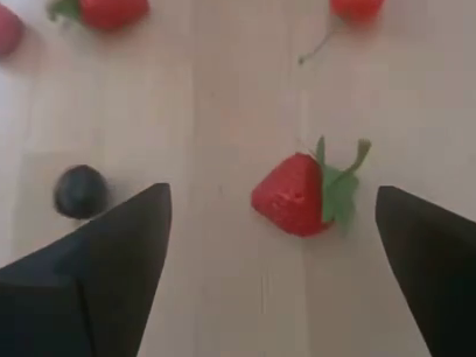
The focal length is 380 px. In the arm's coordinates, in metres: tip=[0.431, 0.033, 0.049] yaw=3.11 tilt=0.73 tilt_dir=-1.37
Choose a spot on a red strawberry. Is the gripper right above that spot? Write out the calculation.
Red strawberry: pixel (303, 190)
Where the gripper would land: (288, 236)
Gap right in the image ≈ 0.008 m
Gap up in the image ≈ 0.014 m
Image right, in the arm's axes = (cos(yaw), sin(yaw)) = (cos(3.11), sin(3.11)) = (-1.000, 0.032)
Image up, in the arm's axes = (-sin(yaw), cos(yaw)) = (-0.032, -1.000)
Move = gap right · image right + gap up · image up = 0.008 · (-1.000, 0.032) + 0.014 · (-0.032, -1.000) = (-0.008, -0.014) m
Goal = tip + move = (0.431, 0.033) + (-0.008, -0.014) = (0.423, 0.019) m
Distance to move = √((-0.008)² + (-0.014)²) = 0.016 m
Lined up (within 0.02 m)? 0.016 < 0.02, so yes
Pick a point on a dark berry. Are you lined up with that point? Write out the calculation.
Dark berry: pixel (82, 190)
Where the gripper would land: (288, 236)
Gap right in the image ≈ -0.088 m
Gap up in the image ≈ 0.020 m
Image right, in the arm's axes = (cos(yaw), sin(yaw)) = (cos(3.11), sin(3.11)) = (-1.000, 0.032)
Image up, in the arm's axes = (-sin(yaw), cos(yaw)) = (-0.032, -1.000)
Move = gap right · image right + gap up · image up = -0.088 · (-1.000, 0.032) + 0.020 · (-0.032, -1.000) = (0.087, -0.023) m
Goal = tip + move = (0.431, 0.033) + (0.087, -0.023) = (0.518, 0.010) m
Distance to move = √(0.087² + (-0.023)²) = 0.090 m
Lined up (within 0.02 m)? 0.090 ≥ 0.02, so no
